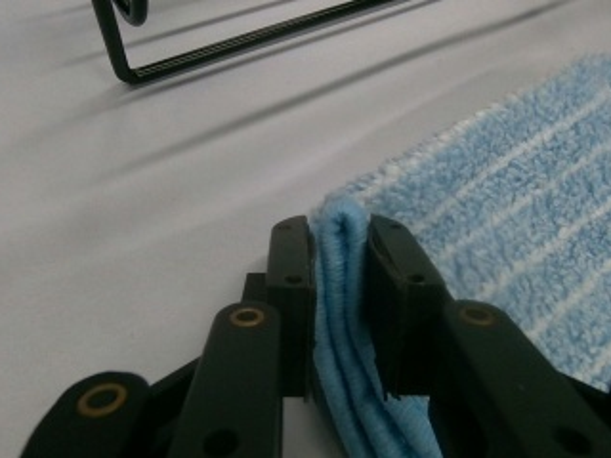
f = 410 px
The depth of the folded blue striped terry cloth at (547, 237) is 10.2cm.
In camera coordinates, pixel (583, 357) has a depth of 9.2cm.
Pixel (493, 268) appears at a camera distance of 9.6cm.
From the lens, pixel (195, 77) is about 12.6cm away.
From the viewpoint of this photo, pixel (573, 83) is 12.7cm away.
